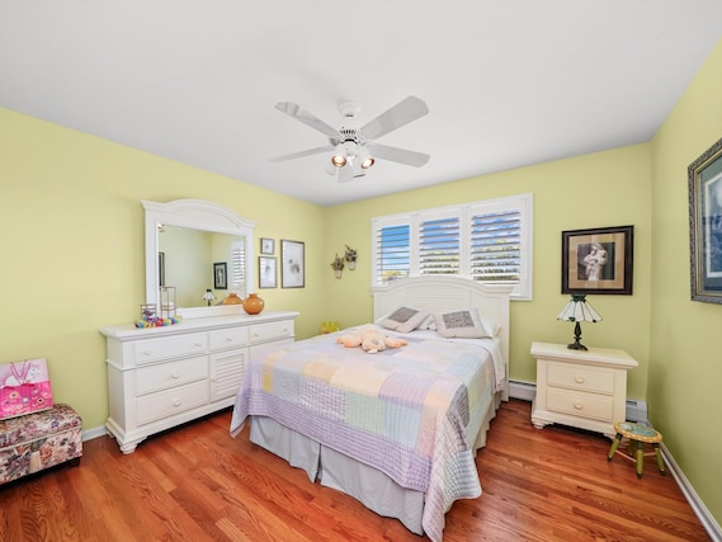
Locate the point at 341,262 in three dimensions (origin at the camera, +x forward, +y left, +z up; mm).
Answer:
(4735, 330, 142)

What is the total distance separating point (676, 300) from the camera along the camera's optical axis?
226 centimetres

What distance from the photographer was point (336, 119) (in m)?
2.25

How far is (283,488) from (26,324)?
2258 millimetres

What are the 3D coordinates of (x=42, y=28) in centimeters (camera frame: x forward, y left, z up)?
(137, 159, 120)

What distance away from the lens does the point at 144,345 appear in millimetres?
2327

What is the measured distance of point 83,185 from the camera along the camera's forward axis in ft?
7.74

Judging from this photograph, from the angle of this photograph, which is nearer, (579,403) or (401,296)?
(579,403)

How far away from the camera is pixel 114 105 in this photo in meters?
2.01

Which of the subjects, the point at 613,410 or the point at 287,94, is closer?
the point at 287,94

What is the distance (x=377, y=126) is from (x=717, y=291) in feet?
6.51

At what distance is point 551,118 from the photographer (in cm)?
238

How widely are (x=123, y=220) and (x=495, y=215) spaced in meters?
3.87

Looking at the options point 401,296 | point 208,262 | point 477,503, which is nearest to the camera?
point 477,503

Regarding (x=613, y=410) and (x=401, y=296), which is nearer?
(x=613, y=410)

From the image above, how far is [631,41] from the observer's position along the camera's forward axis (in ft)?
5.35

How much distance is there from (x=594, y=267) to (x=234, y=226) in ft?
12.7

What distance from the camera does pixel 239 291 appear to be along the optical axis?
3598mm

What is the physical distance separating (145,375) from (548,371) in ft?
11.5

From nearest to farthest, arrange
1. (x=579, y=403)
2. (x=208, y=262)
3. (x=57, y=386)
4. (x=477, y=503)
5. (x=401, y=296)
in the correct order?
1. (x=477, y=503)
2. (x=57, y=386)
3. (x=579, y=403)
4. (x=208, y=262)
5. (x=401, y=296)

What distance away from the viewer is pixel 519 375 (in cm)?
343

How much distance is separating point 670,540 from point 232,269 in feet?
12.9

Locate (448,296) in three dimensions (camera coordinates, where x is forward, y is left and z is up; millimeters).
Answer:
(3693, -1049, -310)
